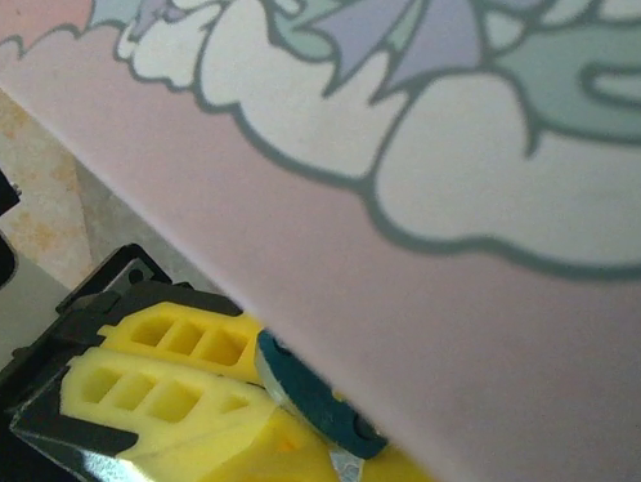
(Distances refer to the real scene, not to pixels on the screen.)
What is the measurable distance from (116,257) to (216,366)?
3.14 inches

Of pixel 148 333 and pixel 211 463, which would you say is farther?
pixel 148 333

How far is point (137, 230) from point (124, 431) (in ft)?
1.115

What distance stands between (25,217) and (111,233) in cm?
18.7

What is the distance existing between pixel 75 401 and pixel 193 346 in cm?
2.9

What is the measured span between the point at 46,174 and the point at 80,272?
0.123 metres

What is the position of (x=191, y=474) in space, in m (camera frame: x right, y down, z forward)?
(-0.027, 0.049, 0.104)

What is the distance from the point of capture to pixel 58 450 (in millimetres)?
115

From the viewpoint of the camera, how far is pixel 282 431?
0.076 m

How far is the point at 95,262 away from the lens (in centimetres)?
53.7

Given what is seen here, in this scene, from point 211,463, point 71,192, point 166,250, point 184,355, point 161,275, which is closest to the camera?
point 211,463

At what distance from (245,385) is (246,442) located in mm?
13

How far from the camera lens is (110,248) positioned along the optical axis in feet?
1.608

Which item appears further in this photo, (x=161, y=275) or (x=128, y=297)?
(x=161, y=275)

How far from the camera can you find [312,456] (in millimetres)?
68

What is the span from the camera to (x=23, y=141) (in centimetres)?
58.5

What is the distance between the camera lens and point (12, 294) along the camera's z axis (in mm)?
155

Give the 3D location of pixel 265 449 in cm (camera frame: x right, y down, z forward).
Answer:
(-0.8, 3.0, 7.1)

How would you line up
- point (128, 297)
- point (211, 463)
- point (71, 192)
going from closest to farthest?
point (211, 463)
point (128, 297)
point (71, 192)

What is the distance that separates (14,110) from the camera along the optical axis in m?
0.575

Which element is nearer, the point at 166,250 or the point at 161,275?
the point at 161,275

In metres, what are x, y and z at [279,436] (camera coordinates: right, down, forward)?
(-0.006, 0.029, 0.075)

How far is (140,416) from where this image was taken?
0.112m
